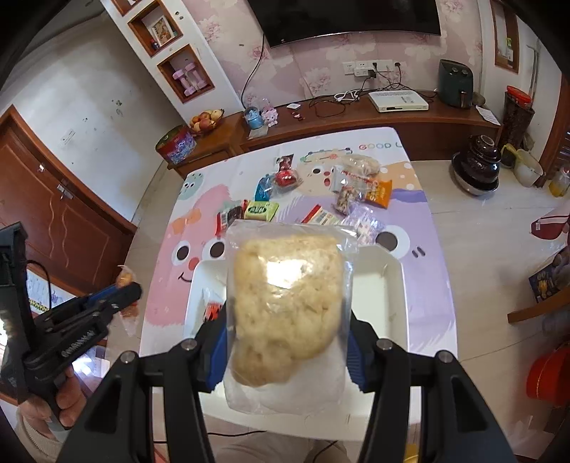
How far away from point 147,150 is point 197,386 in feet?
9.159

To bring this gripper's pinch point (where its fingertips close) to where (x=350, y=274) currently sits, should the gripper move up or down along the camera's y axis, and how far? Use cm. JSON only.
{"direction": "up", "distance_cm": 2.4}

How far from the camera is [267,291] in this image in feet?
0.299

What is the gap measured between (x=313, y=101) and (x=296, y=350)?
1534 mm

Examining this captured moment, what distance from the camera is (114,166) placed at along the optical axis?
163.5cm

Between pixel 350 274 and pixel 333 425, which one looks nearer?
pixel 350 274

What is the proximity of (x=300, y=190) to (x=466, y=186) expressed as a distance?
45.05 inches

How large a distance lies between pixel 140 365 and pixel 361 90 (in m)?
1.594

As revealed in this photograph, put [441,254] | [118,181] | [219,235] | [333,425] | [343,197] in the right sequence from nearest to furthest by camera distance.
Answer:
[333,425] → [441,254] → [343,197] → [219,235] → [118,181]

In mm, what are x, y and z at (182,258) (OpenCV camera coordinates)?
(-251, 33, 490)

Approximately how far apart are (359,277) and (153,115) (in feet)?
9.670

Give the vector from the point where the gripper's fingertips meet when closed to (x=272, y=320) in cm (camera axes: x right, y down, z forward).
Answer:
(-0.7, -0.4, -4.0)

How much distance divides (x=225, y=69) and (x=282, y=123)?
1.930ft

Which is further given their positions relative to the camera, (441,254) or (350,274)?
(441,254)

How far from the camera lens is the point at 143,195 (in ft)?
6.647

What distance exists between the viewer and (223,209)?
1.705 feet

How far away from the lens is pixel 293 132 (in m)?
1.115

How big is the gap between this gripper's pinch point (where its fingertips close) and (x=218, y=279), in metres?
0.285

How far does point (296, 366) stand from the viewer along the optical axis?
8.9 centimetres

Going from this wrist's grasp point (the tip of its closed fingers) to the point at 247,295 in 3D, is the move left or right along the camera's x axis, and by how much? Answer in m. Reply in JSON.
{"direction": "left", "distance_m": 0.018}

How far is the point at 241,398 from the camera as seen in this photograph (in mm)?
90

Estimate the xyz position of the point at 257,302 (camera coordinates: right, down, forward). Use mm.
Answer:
(-12, 25, 91)

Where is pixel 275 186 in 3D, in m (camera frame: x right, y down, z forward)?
(-0.021, -0.128, 0.463)

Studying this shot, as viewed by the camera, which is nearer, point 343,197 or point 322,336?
point 322,336

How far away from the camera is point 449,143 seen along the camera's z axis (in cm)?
97.3

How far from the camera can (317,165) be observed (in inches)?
19.09

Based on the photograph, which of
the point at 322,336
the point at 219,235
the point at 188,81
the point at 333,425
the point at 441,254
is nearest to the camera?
the point at 322,336
